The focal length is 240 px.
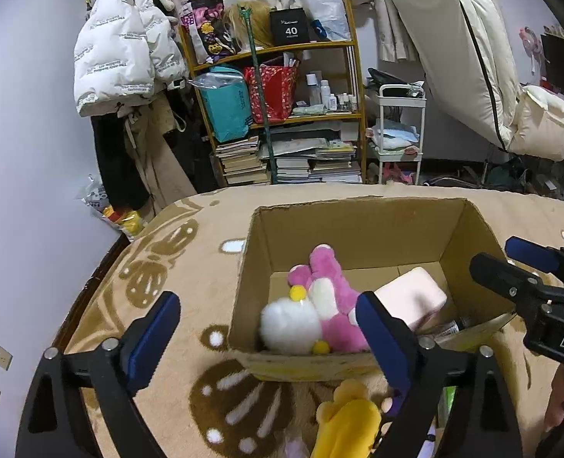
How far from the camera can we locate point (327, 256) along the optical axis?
237 millimetres

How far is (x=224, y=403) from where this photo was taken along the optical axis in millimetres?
188

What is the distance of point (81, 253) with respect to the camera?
822 millimetres

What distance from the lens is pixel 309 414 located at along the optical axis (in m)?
0.177

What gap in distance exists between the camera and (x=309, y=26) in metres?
0.703

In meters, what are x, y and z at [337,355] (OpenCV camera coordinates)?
(0.033, 0.073, 0.121)

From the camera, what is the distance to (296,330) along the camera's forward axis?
0.645ft

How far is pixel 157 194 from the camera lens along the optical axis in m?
1.006

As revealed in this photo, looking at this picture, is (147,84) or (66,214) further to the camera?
(66,214)

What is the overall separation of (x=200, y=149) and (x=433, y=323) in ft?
3.712

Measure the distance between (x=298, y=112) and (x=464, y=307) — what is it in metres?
0.967

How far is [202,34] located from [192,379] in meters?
1.054

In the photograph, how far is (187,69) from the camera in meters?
0.750

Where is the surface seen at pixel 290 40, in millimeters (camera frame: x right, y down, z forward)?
(45, -744, 723)

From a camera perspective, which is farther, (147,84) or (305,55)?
(305,55)

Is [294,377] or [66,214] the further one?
[66,214]

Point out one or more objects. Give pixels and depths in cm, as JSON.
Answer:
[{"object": "pink plush", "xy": [333, 293], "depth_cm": 21.4}, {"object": "white fluffy toy", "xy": [291, 326], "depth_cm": 19.9}, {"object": "cardboard box", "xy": [356, 228], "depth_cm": 24.5}]

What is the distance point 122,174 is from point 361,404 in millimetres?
1060
